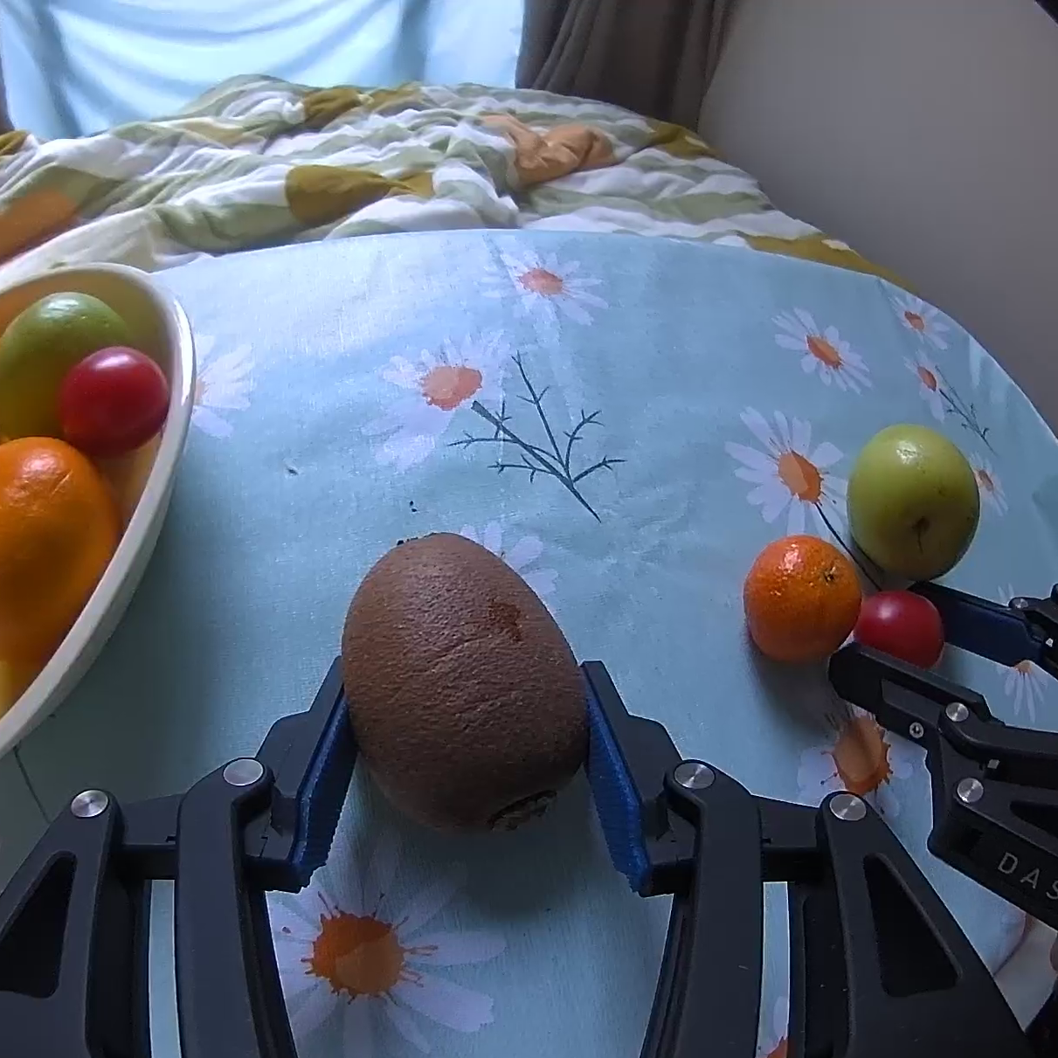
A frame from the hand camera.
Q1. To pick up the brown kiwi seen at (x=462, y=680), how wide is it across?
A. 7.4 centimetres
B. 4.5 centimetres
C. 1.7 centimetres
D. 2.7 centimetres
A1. B. 4.5 centimetres

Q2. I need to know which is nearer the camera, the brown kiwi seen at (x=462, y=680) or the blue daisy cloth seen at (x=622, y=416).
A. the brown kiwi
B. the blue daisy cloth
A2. A. the brown kiwi

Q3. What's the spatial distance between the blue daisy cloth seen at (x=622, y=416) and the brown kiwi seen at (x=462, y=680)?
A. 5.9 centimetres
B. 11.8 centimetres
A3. B. 11.8 centimetres

